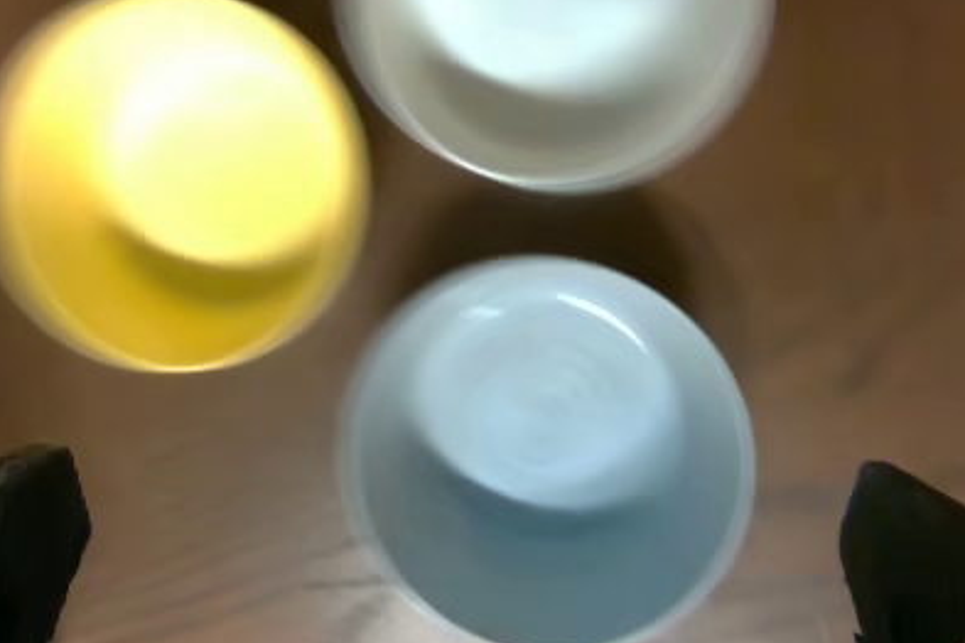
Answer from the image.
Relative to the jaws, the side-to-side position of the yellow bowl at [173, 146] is 10.3 cm to the left.
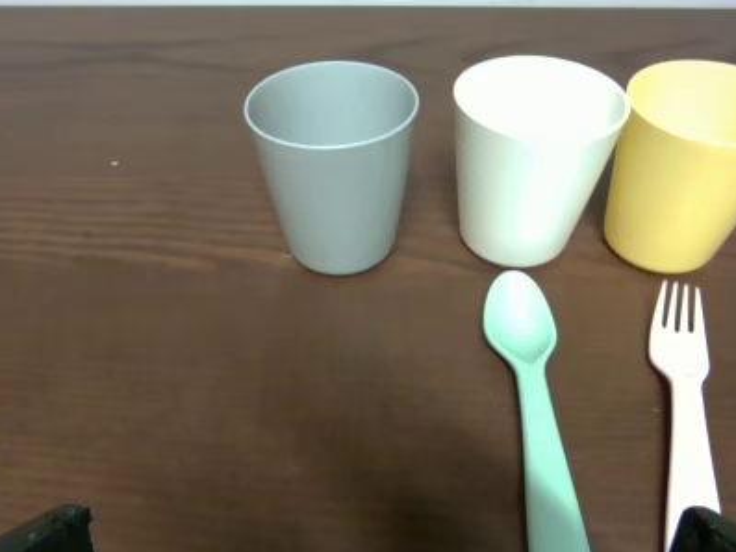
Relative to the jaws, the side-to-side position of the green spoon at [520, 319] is 6.9 cm to the right.
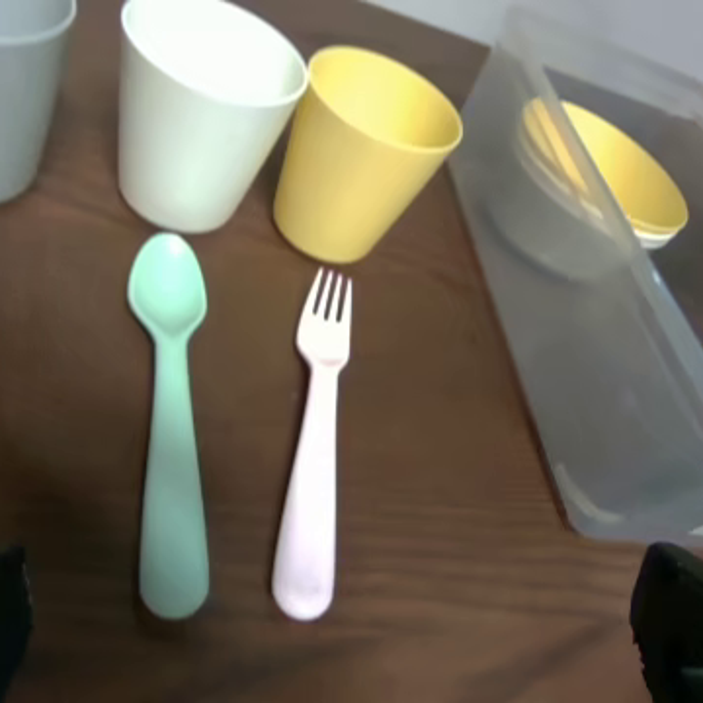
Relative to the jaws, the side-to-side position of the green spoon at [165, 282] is 6.7 cm to the left.
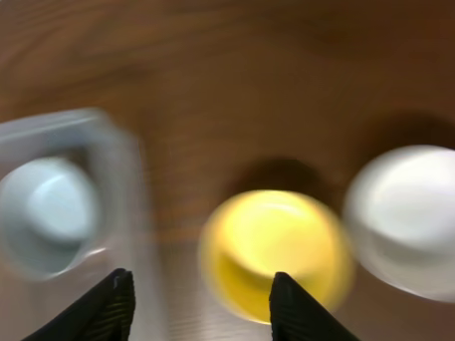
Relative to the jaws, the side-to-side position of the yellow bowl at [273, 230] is 7.4 cm to the right.
